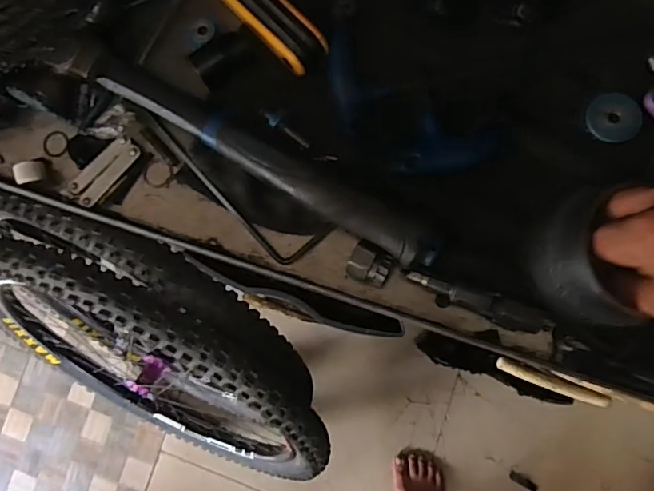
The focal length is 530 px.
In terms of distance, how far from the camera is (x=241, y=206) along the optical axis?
0.407 m

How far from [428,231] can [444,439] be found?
3.095 feet

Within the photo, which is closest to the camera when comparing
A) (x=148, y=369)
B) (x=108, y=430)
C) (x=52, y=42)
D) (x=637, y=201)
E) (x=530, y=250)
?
(x=637, y=201)

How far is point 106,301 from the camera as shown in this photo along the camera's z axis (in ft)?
2.138

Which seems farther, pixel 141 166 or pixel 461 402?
pixel 461 402

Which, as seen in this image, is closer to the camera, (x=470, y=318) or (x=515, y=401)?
(x=470, y=318)

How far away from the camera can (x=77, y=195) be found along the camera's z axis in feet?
1.358

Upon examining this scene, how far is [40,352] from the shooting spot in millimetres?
1080

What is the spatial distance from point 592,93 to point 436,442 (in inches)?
37.68

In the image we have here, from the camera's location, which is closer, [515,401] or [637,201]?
[637,201]

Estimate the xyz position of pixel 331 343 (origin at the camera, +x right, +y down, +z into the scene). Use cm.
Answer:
(1.0, 22.3, 120.0)

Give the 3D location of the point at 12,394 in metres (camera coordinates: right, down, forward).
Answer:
(-0.778, 0.369, 1.301)

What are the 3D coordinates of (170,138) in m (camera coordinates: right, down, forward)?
(-0.125, -0.085, 0.420)

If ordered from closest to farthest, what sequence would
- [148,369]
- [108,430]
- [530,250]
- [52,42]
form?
[530,250] → [52,42] → [148,369] → [108,430]

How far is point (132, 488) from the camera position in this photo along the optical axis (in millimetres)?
1238

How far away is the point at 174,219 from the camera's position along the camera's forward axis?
418 mm

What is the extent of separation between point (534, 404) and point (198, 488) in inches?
30.55

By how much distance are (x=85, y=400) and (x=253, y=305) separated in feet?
2.538

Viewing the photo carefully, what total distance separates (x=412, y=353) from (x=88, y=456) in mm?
809

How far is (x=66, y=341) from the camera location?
107.2 centimetres

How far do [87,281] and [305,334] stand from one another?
0.611 metres

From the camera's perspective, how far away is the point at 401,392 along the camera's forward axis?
1184mm

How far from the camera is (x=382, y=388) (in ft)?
3.912
